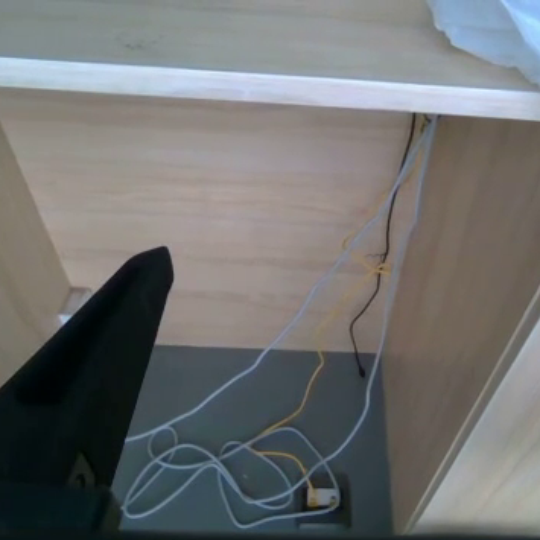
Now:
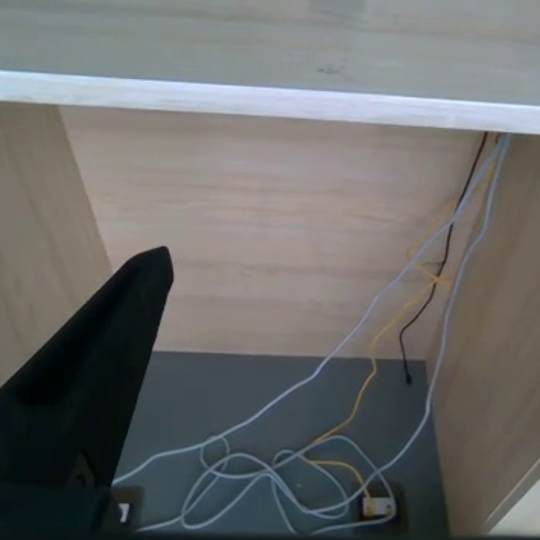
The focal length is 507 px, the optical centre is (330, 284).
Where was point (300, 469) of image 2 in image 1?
[247, 460]
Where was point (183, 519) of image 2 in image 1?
[126, 509]
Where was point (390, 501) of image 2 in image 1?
[334, 492]
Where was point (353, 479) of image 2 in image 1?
[297, 470]
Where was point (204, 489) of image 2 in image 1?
[149, 479]
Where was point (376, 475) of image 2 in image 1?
[320, 465]
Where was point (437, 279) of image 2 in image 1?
[377, 270]
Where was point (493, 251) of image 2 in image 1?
[424, 241]
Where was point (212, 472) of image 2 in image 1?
[157, 462]
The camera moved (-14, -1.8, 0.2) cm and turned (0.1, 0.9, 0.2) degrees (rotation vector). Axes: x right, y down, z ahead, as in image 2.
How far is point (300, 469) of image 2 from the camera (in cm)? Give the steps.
In image 1: (247, 460)
Lens distortion: small
Without the rotation = (247, 460) rotated by (-0.1, -0.9, -0.2) degrees = (239, 462)
Disparity in x = 239 - 300 = -61 px
Pixels from centre = 239 - 330 = -91 px
Depth = (focal length * move right - pixels from centre * move ahead) / disparity = (507 * (-14) - (-91) * 0.2) / (-61) = (-7098 - (-18.2)) / (-61) = -7079.8 / (-61) = 116.1 cm
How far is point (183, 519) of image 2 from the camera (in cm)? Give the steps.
In image 1: (126, 509)
Lens distortion: small
Without the rotation = (126, 509) rotated by (-0.1, -0.9, -0.2) degrees = (117, 512)
Disparity in x = 117 - 183 = -66 px
Pixels from centre = 117 - 330 = -213 px
Depth = (focal length * move right - pixels from centre * move ahead) / disparity = (507 * (-14) - (-213) * 0.2) / (-66) = (-7098 - (-42.6)) / (-66) = -7055.4 / (-66) = 106.9 cm
